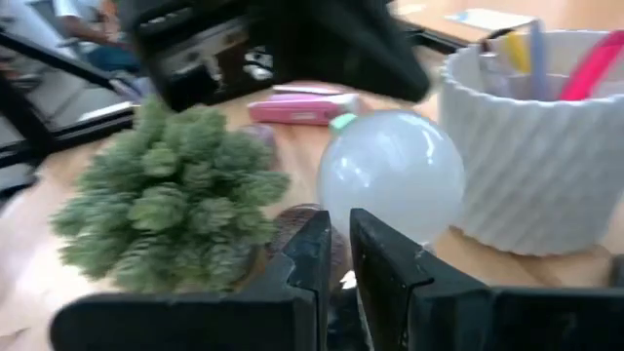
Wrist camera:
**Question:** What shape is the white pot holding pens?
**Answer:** Round, roughly cylindrical

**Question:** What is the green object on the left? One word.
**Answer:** Plant

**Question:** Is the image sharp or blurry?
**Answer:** Somewhat blurry

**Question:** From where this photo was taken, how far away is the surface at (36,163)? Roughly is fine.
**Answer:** Roughly 53 cm from the viewpoint.

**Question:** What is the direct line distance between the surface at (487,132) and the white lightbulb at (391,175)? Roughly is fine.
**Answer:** roughly 9 cm

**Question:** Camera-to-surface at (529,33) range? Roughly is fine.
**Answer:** Looks like 21 cm.

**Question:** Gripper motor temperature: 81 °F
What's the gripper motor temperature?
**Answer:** The gripper motor temperature is 81 °F.

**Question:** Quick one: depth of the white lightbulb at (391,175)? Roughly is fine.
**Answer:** Its depth is about 12 cm.

